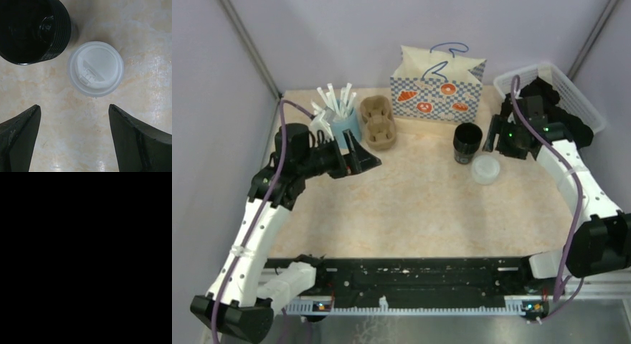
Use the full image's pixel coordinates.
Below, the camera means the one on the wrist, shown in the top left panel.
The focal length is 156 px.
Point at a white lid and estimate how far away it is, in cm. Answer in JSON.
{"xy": [95, 69], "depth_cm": 26.4}
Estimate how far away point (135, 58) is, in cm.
28.2
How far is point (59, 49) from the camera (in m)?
0.20
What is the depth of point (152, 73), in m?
0.28
